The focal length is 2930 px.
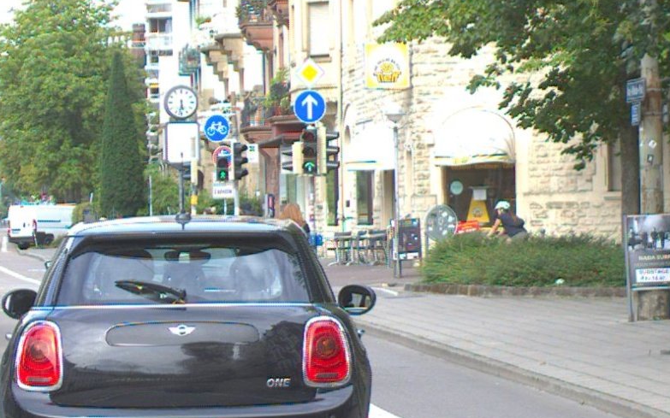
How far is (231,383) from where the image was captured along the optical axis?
488 inches

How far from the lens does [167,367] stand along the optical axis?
12.6 meters

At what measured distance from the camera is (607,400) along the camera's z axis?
2403 centimetres

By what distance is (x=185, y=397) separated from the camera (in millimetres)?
12514

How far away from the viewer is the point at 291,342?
12.6 metres

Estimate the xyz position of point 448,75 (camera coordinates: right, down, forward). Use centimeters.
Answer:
(256, -299, 6623)

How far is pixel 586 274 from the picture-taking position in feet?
144

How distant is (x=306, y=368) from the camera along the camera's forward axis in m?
12.5

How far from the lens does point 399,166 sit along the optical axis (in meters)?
71.9

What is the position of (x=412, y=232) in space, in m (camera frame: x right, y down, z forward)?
(1.77, 0.55, 67.71)

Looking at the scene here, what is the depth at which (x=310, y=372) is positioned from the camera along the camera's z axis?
12.5 meters
